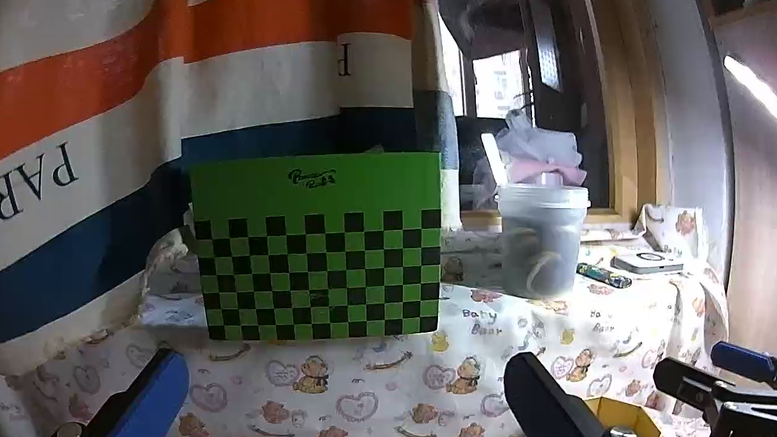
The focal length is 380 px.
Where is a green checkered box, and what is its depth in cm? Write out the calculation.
Location: (317, 257)
Opposite edges: (196, 254), (440, 239)
Size in the image = sqrt((440 - 196)^2 + (254 - 239)^2) = 244 px
Physical size: about 17.3 cm
Depth = focal length * physical size / size in the image = 380 * 17.3 / 244 = 26.9 cm
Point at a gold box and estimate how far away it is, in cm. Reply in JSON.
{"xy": [622, 415], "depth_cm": 26.8}
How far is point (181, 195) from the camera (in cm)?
26.0
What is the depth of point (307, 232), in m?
0.253
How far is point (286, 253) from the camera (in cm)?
25.6
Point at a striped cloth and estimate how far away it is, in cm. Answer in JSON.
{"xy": [132, 80], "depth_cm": 25.8}
